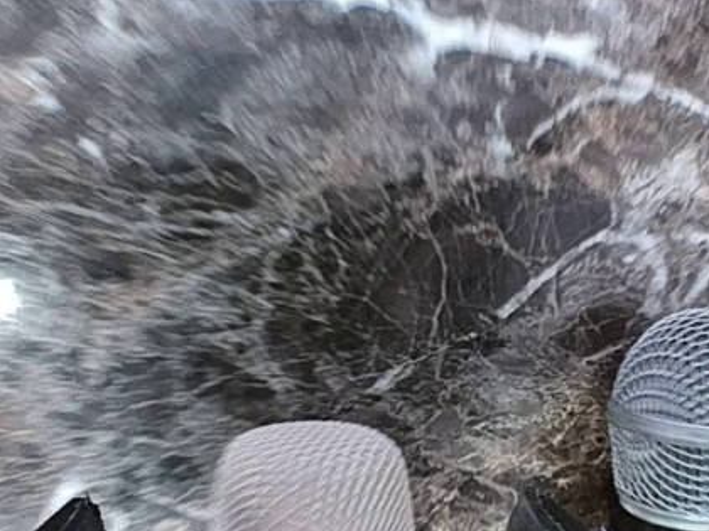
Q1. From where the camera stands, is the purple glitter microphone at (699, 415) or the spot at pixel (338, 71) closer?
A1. The purple glitter microphone at (699, 415)

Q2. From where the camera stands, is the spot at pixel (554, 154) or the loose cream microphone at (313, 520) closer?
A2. The loose cream microphone at (313, 520)

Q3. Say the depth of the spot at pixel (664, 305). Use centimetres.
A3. About 15.7 cm

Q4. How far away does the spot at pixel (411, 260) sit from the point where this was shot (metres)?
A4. About 0.151 m

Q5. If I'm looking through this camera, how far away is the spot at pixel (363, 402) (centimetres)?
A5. About 14.8 cm

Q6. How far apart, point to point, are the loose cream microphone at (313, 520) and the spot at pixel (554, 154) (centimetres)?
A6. About 11.5 cm

